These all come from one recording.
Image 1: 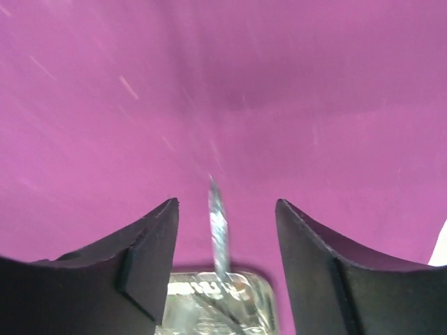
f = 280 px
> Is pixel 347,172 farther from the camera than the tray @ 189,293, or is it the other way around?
The tray @ 189,293 lies farther out.
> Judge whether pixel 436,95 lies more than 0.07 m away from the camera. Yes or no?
yes
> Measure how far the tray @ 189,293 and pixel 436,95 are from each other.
I get 0.30 m.
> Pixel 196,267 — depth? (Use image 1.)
Estimated at 0.29 m.
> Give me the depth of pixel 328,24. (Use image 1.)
0.15 m.
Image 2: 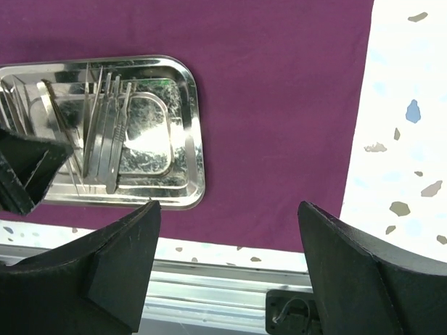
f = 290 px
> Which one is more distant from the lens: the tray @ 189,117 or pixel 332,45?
That's the tray @ 189,117.
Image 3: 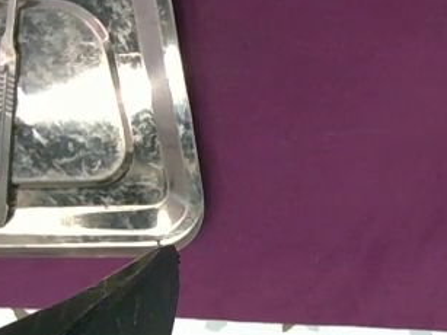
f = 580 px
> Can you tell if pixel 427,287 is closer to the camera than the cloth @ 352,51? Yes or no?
no
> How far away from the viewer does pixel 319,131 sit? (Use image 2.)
About 0.27 m.
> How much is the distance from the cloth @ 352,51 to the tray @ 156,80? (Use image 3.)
That's roughly 0.09 m.
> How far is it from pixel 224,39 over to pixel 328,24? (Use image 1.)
Close to 0.06 m.
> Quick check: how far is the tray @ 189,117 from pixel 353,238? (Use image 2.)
Around 0.22 m.
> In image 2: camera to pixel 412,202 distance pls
Roughly 0.27 m from the viewpoint.
